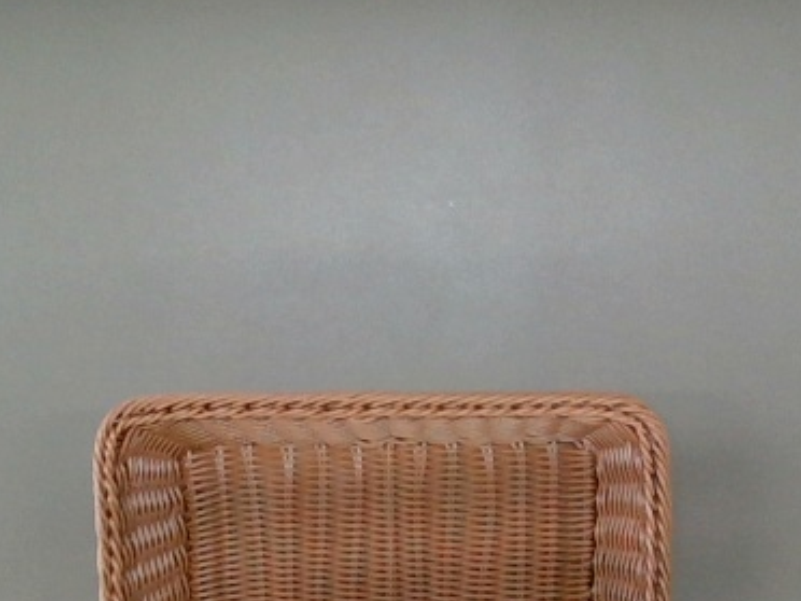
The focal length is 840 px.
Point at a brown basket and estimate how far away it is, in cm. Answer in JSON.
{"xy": [360, 589], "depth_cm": 55.9}
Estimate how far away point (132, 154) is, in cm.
54.5
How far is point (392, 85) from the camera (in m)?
0.54
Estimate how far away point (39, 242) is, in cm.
55.1
